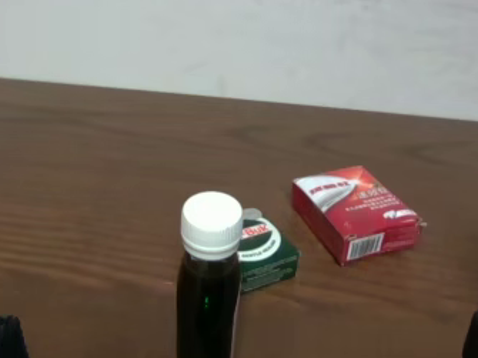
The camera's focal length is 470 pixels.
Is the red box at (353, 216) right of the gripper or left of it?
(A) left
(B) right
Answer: B
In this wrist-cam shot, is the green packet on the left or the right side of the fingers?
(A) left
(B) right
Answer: B
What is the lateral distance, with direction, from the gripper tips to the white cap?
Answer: 0.9cm to the left.
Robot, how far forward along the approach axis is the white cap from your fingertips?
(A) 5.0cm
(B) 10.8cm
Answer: B
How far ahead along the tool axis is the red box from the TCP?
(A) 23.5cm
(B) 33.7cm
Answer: A
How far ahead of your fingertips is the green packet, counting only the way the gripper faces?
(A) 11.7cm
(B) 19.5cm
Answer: B
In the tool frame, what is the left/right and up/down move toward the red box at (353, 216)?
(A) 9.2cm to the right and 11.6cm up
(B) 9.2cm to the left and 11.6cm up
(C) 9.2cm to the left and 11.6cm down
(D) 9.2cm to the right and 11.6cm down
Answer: D
